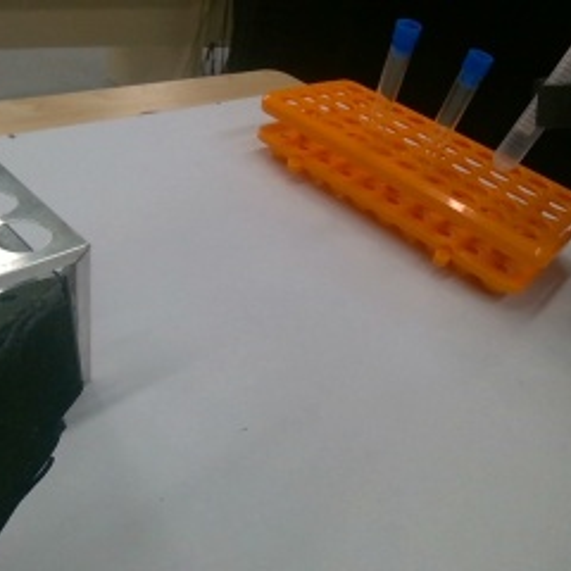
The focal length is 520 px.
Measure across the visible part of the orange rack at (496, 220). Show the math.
Actual span ≈ 23.7 cm
Edges: (263, 104), (556, 254)
Span in pixels = √((556 − 263)² + (254 − 104)²) = 329 px
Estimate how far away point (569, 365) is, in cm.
31.0
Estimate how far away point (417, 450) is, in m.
0.24
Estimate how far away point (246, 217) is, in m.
0.36
